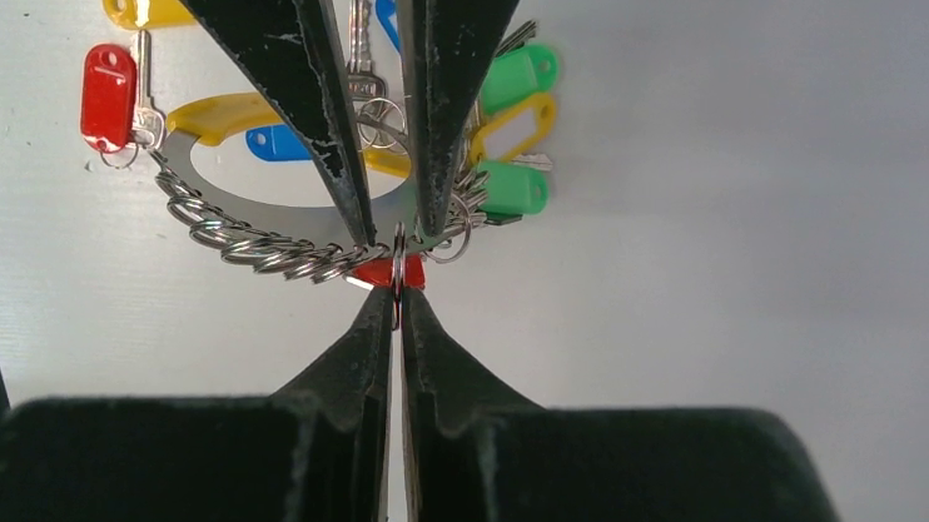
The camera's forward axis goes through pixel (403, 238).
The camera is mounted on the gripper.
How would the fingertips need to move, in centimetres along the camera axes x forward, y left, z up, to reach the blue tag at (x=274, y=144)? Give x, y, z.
(9.4, 5.6, 6.0)

